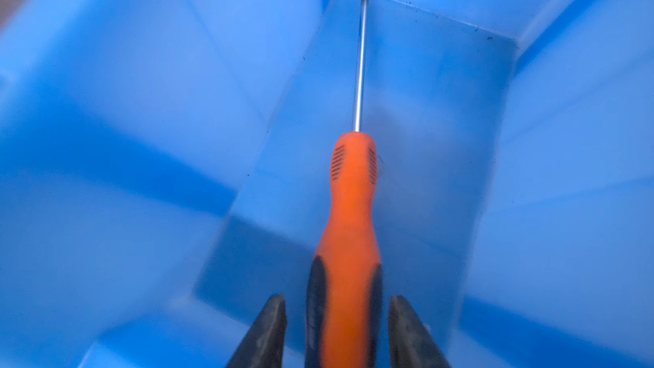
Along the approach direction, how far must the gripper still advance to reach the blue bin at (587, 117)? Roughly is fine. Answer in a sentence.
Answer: In the pointing direction, the distance still to close between the jaws and the blue bin at (587, 117) is 3 centimetres.
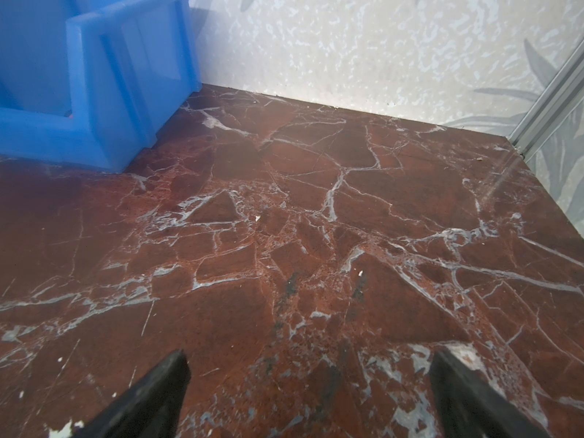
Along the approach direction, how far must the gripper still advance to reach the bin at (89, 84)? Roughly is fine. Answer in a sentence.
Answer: In the pointing direction, the distance still to close between the jaws and the bin at (89, 84) is 16 centimetres.
